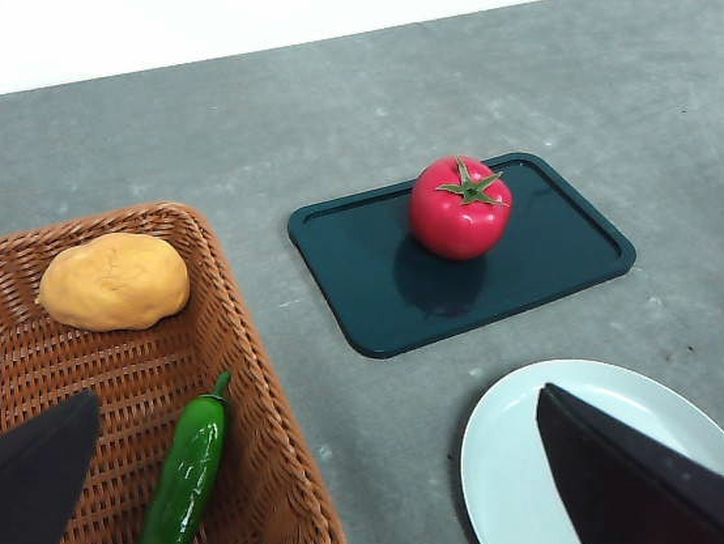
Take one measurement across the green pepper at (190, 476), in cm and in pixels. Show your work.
True size ≈ 3.0 cm
Edges: (163, 467), (214, 485)
Size in pixels = sqrt((214 - 163)^2 + (485 - 467)^2) = 54 px
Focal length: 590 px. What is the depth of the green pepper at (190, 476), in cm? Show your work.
Distance from the camera = focal length * true size / size in pixels = 590 * 3.0 / 54 = 32.8 cm
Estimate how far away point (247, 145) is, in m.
0.608
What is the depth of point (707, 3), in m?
0.920
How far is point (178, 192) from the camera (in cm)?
55.2
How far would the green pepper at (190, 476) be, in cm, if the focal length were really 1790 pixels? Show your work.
Distance from the camera = focal length * true size / size in pixels = 1790 * 3.0 / 54 = 99.4 cm
